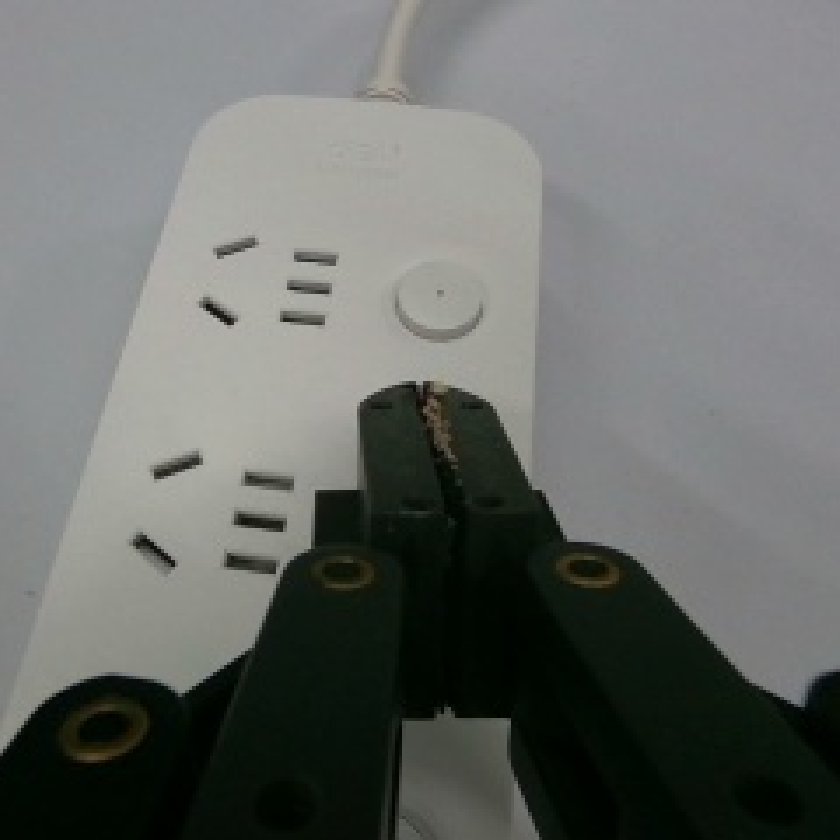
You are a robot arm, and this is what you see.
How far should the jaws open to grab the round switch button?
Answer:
14 mm.
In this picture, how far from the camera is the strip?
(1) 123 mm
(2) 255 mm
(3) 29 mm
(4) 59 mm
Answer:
(1)
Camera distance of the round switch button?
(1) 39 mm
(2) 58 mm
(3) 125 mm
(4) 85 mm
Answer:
(3)
